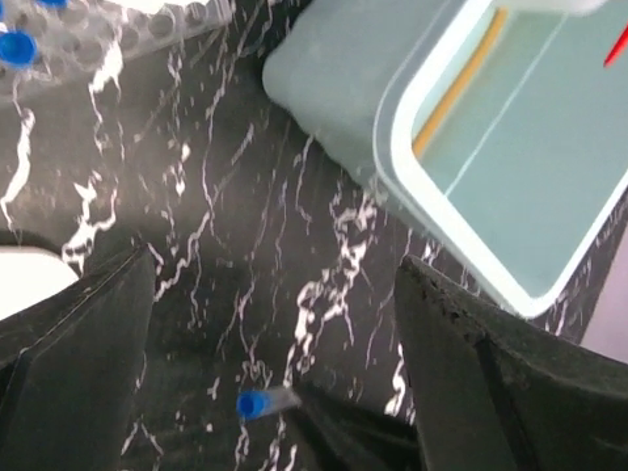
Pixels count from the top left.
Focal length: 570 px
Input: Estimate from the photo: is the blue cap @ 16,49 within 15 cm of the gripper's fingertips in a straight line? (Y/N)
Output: Y
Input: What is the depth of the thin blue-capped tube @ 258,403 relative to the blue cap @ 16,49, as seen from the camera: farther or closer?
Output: farther
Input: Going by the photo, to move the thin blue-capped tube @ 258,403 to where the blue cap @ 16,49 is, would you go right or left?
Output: left
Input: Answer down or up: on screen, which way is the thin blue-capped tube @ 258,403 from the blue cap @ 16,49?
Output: down
